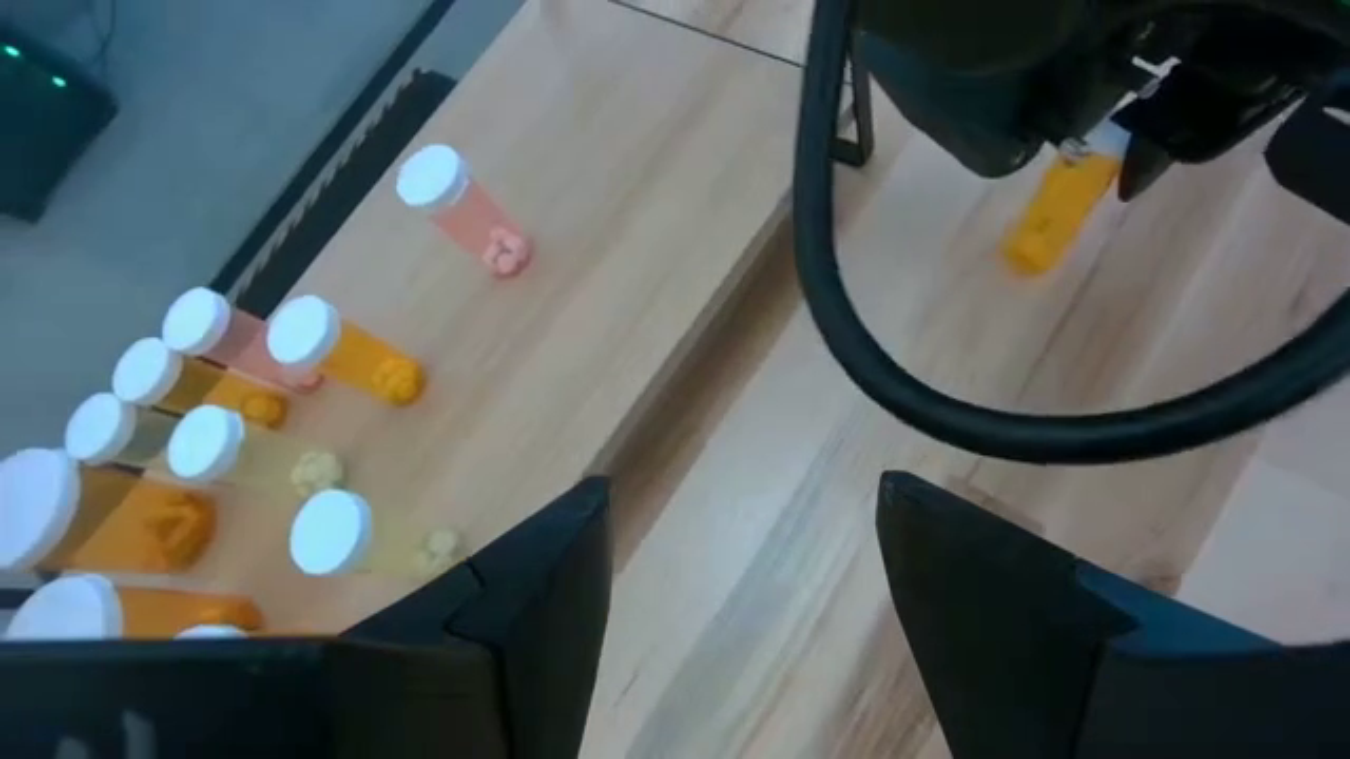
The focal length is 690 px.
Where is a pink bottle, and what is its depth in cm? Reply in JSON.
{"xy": [437, 188], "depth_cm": 25.2}
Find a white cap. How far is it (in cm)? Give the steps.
Location: (330, 528)
Edge pixels: (331, 490), (331, 574)
Size in the image = 574 - 490 = 84 px
Physical size: about 2.7 cm
Distance from the camera = focal length * physical size / size in the image = 690 * 2.7 / 84 = 22.2 cm
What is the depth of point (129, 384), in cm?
26.3
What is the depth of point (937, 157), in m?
0.319
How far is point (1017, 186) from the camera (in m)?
0.303
